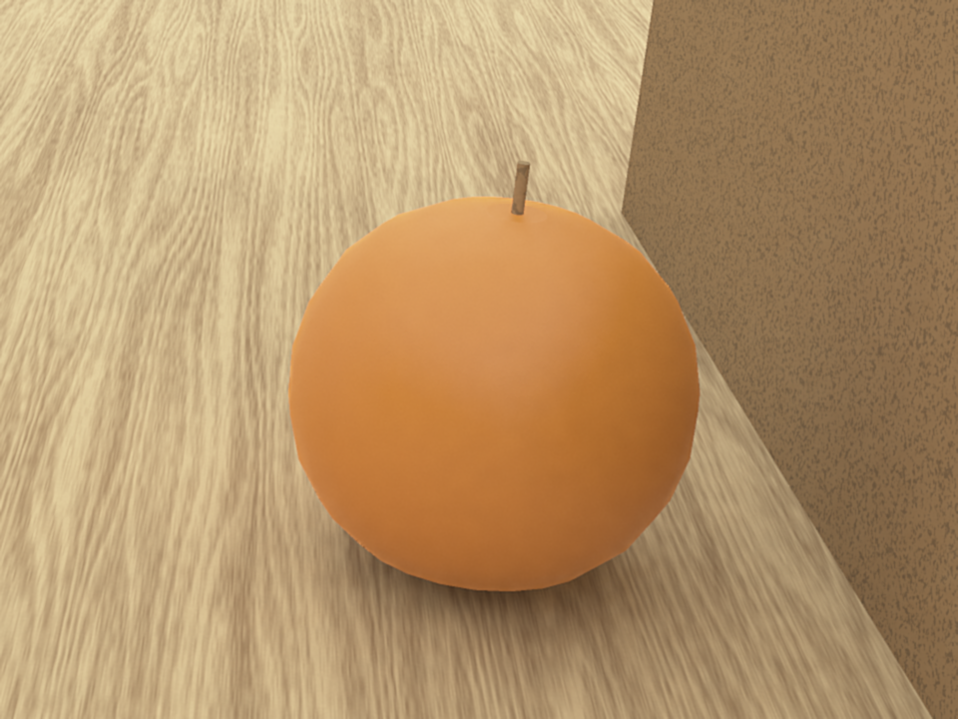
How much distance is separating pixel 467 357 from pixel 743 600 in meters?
0.09

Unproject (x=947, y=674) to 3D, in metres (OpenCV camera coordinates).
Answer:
(0.087, 0.059, 0.367)

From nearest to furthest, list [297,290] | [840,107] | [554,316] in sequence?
[554,316] → [840,107] → [297,290]

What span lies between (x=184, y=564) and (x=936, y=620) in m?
0.15

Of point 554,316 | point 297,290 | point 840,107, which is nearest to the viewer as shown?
point 554,316

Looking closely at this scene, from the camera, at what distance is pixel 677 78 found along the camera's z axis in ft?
1.94

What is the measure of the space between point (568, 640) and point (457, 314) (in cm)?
7.1

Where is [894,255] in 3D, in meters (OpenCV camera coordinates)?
(0.086, -0.021, 0.406)

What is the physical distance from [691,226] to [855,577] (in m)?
0.17

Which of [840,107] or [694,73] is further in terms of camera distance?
[694,73]

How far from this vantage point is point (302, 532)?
413mm

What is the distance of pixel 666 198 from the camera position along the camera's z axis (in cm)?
59.5

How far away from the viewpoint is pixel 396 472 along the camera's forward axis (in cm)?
36.3

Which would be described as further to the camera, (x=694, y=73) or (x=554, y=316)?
(x=694, y=73)

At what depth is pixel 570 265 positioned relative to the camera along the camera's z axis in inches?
14.52

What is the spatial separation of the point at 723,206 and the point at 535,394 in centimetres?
19.1

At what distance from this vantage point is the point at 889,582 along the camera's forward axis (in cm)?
39.8

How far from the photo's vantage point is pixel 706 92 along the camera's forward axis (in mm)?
558

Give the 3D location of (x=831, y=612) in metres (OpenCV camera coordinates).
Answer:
(0.073, 0.052, 0.408)

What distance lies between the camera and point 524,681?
1.207 feet

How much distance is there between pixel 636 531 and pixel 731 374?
14.1 centimetres

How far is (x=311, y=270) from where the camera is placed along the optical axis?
565mm
